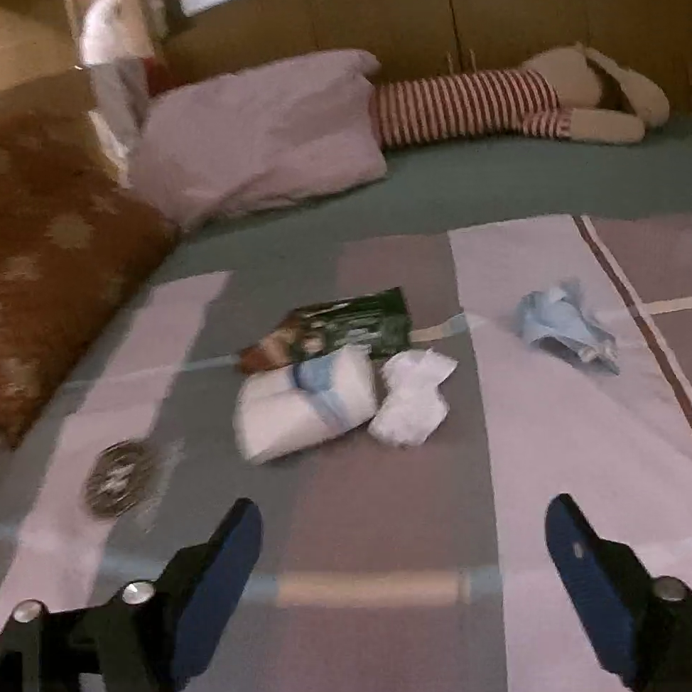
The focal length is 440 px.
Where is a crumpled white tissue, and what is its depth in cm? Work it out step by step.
Position in the image: (413, 403)
Edge pixels: (385, 391), (448, 405)
Size in the image = sqrt((448 - 385)^2 + (405 - 391)^2) = 65 px
Physical size ≈ 4.2 cm
Depth = focal length * physical size / size in the image = 440 * 4.2 / 65 = 28.4 cm
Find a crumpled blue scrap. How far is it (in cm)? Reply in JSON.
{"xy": [563, 323], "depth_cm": 28.0}
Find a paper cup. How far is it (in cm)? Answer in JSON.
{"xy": [307, 417], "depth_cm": 26.4}
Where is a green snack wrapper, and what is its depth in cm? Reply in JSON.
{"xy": [349, 332], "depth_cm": 32.3}
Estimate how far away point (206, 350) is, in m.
0.397
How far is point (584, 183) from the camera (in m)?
0.546
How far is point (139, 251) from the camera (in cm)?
54.5
